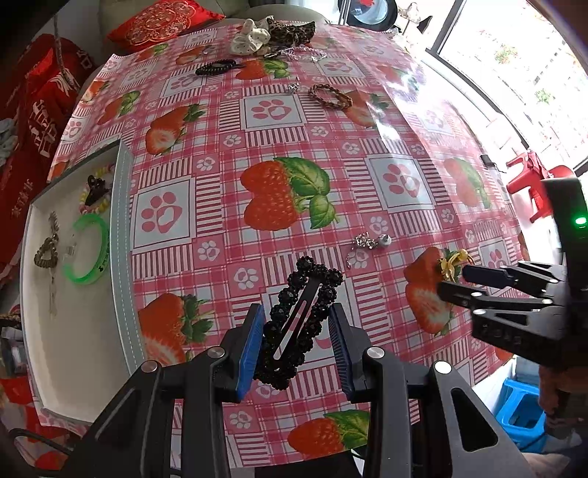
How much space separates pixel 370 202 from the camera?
0.700ft

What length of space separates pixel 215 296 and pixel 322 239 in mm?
104

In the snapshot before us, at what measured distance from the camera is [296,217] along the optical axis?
0.201 meters

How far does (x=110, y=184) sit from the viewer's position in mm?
188

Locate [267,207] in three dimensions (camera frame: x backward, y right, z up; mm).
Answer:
(-202, -26, 40)

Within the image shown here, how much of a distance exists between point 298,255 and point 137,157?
0.753 ft

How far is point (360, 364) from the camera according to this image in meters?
0.073

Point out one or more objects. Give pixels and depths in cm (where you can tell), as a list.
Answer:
- window [514, 55]
- tablecloth [386, 110]: 25.9 cm

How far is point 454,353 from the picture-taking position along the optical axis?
0.579 ft

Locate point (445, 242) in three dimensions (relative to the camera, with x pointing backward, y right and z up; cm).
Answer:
(-20.9, 16.3, 1.0)

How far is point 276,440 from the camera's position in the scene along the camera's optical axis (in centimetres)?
14.6

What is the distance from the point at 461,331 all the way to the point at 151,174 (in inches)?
14.86

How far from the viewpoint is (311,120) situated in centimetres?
23.9

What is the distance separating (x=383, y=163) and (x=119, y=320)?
0.298 m

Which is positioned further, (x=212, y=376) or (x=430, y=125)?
(x=430, y=125)

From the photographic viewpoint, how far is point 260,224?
0.646ft

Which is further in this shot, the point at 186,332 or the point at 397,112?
the point at 397,112

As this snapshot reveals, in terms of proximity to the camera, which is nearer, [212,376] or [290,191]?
[212,376]
